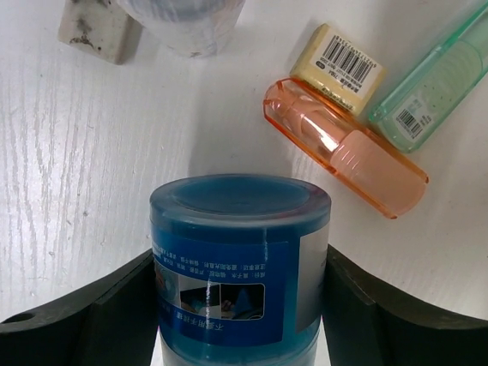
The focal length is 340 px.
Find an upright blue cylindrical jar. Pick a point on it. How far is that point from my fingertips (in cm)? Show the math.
Where the fingertips would meet: pixel (242, 252), depth ≈ 14.9 cm
Upright blue cylindrical jar: pixel (236, 284), depth ≈ 9.5 cm
Forward = object depth - fingertip depth = 9.5 - 14.9 = -5.4 cm
Right of the fingertips ≈ 0.0 cm
Down from the fingertips ≈ 0.2 cm
Total distance = √(forward² + right² + down²) = √((-5.4)² + 0.0² + 0.2²) = 5.4 cm
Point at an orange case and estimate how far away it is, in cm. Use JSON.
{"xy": [346, 146], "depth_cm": 14.3}
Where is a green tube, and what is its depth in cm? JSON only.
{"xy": [454, 72], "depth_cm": 14.0}
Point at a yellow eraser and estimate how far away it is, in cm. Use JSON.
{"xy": [337, 58], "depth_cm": 13.2}
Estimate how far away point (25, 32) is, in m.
0.125
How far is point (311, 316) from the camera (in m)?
0.112
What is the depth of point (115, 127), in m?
0.140
